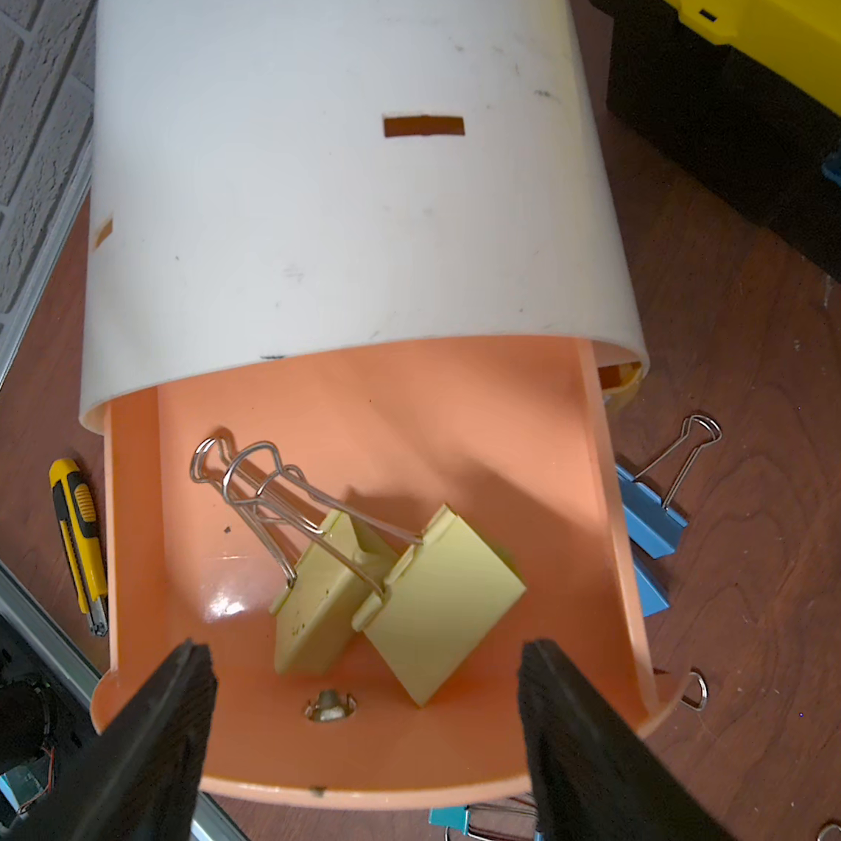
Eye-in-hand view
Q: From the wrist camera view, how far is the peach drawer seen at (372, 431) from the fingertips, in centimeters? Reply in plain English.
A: The peach drawer seen at (372, 431) is located 9.9 centimeters from the end effector's fingertips.
